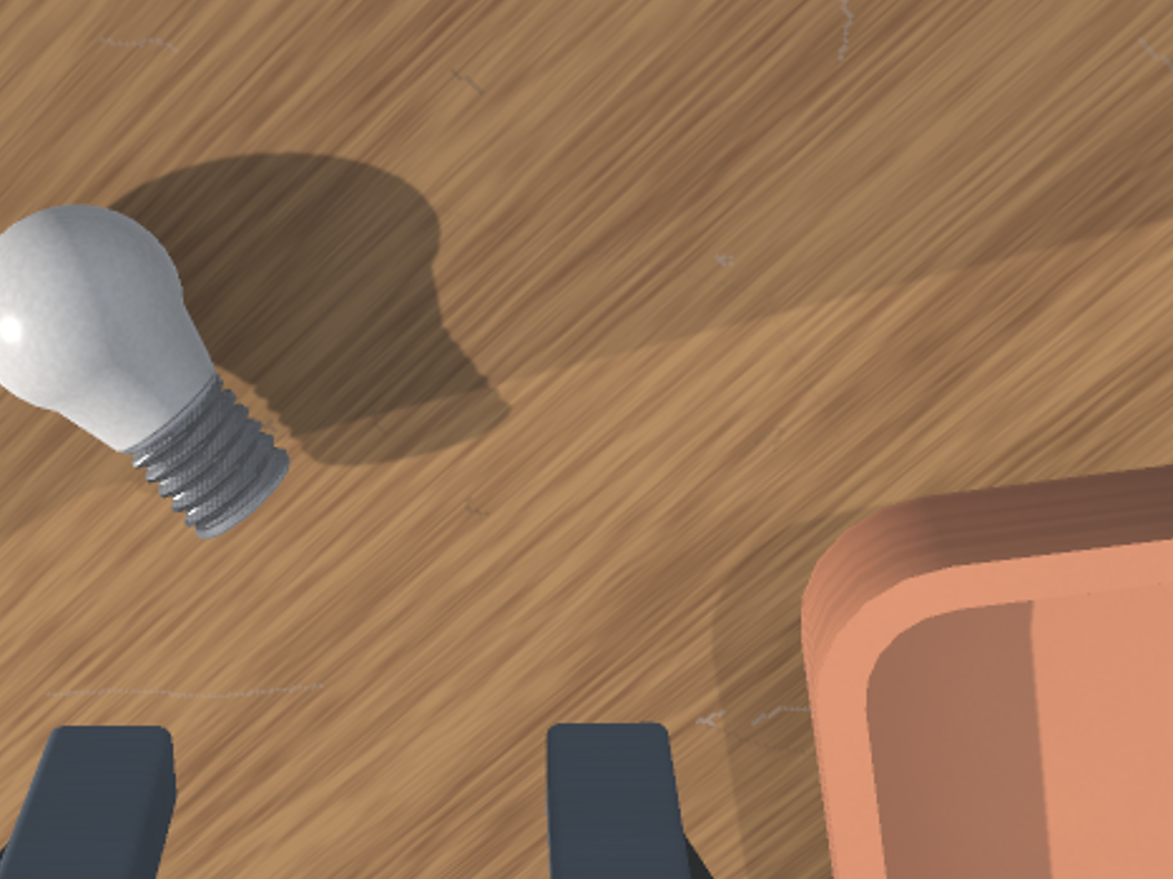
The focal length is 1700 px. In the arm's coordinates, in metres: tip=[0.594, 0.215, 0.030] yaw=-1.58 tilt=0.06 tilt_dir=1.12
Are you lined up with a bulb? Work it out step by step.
Bulb: pixel (121, 357)
Going straight down, the gripper lands at: (444, 350)
Offset right in the image ≈ -0.032 m
Offset up in the image ≈ 0.008 m
Image right, in the arm's axes = (cos(yaw), sin(yaw)) = (cos(-1.58), sin(-1.58)) = (-0.009, -1.000)
Image up, in the arm's axes = (-sin(yaw), cos(yaw)) = (1.000, -0.009)
Move = offset right × image right + offset up × image up = -0.032 × (-0.009, -1.000) + 0.008 × (1.000, -0.009) = (0.008, 0.032) m
Goal = tip + move = (0.594, 0.215) + (0.008, 0.032) = (0.602, 0.247) m
Distance to move = √(0.008² + 0.032²) = 0.033 m
Lined up (within 0.02 m)? 0.033 ≥ 0.02, so no
